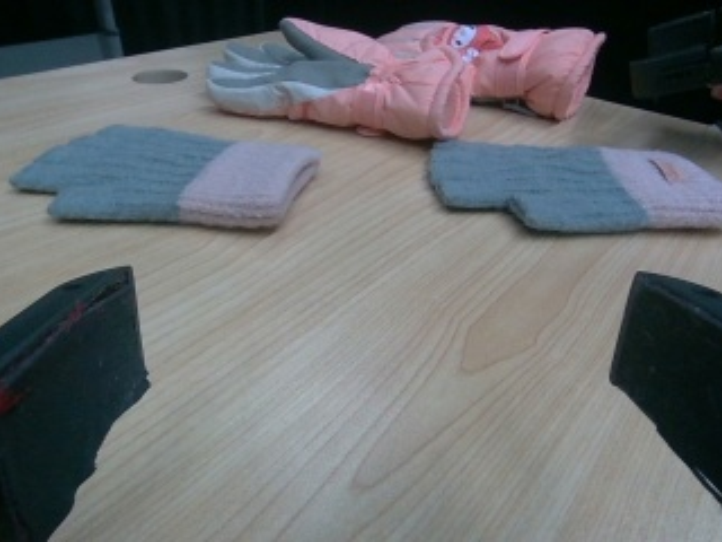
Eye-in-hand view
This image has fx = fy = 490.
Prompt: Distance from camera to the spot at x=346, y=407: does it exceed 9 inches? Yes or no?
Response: No.

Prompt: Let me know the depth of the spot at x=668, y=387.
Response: 3.2 inches.

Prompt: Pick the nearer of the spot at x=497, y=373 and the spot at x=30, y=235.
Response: The spot at x=497, y=373.

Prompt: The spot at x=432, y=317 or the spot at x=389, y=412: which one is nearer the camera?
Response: The spot at x=389, y=412.

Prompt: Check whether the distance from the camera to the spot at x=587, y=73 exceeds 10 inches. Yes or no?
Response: Yes.

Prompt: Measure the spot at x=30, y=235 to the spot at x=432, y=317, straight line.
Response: 7.5 inches.

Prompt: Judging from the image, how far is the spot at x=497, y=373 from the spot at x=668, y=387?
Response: 3.8 inches.

